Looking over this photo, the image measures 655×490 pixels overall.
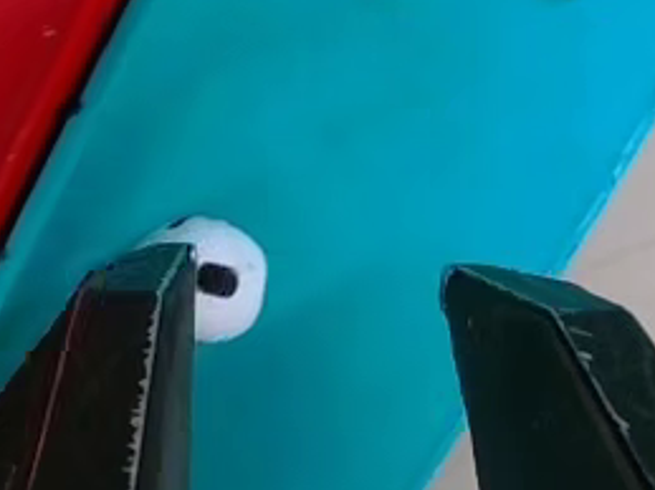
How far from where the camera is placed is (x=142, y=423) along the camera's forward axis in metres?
0.070

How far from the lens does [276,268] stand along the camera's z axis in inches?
5.13

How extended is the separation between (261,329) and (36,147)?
0.163 ft

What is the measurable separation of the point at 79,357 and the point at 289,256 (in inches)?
2.06

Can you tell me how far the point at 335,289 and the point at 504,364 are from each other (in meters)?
0.044

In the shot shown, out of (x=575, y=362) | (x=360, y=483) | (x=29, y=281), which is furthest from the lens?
(x=360, y=483)

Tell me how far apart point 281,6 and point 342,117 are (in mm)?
16

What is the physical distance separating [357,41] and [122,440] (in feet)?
0.233

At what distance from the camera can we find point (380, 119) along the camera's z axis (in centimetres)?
12.9

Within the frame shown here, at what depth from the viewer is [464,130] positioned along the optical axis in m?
0.133

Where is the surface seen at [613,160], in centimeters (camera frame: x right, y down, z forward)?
(3.9, -1.2, 14.1)

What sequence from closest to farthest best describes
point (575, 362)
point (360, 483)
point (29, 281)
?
1. point (575, 362)
2. point (29, 281)
3. point (360, 483)

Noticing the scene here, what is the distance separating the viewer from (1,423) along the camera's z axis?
73 mm

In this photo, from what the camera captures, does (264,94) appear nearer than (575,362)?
No

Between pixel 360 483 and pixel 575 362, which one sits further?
pixel 360 483

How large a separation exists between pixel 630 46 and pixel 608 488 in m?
0.082

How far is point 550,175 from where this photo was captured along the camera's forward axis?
0.139m

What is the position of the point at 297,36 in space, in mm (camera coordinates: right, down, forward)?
(-4, -26, 123)

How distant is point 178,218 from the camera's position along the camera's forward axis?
12.5cm

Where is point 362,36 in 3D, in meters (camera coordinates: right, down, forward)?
(0.004, -0.026, 0.125)

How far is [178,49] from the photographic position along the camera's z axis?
0.119 metres

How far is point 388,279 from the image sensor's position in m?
0.136

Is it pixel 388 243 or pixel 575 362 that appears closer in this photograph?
pixel 575 362
